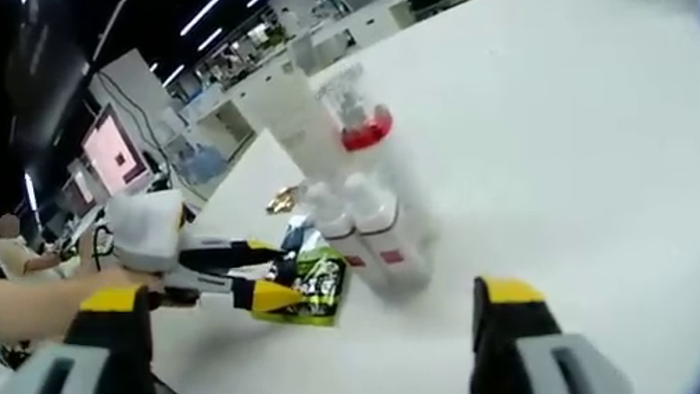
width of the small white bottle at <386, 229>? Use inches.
1.3 in
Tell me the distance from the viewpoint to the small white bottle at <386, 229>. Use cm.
18.2 cm
